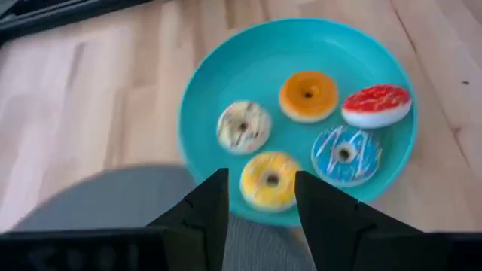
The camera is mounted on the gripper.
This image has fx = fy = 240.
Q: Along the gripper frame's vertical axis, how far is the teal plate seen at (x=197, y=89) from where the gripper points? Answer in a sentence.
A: Move 0.7 inches up.
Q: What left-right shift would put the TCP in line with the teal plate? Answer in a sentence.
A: I'd say 2.2 inches left.
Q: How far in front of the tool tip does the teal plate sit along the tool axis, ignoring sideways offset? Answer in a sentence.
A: I'd say 6.0 inches.
